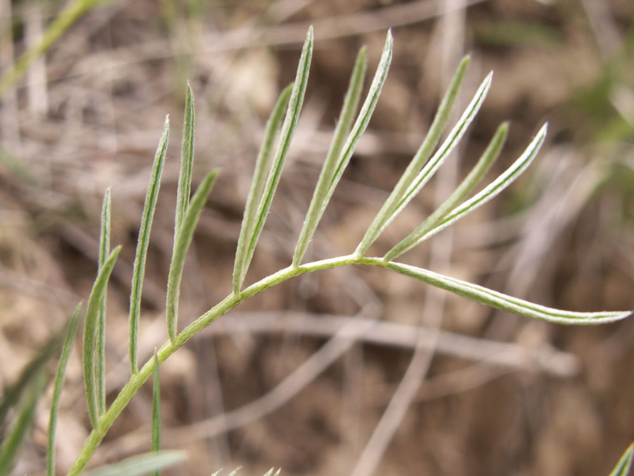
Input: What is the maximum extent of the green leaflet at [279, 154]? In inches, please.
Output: 0.9 inches
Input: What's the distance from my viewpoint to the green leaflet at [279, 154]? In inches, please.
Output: 2.7 inches
